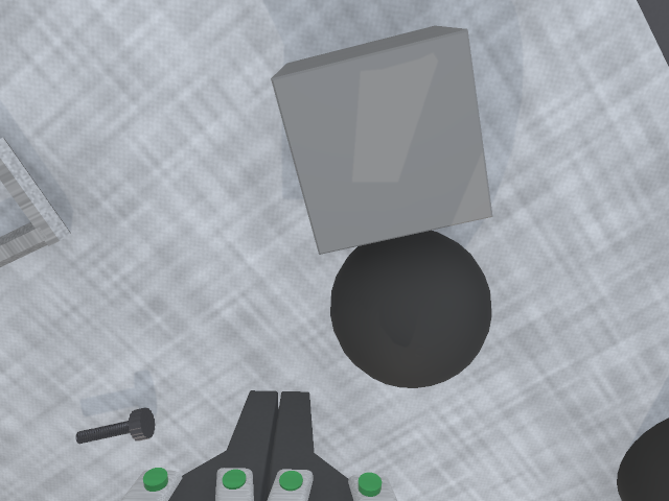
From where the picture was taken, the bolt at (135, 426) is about 16.7 cm away.
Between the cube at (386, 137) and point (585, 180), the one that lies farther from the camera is point (585, 180).
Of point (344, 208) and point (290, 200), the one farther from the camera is point (290, 200).
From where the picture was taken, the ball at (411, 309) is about 11.8 cm away.
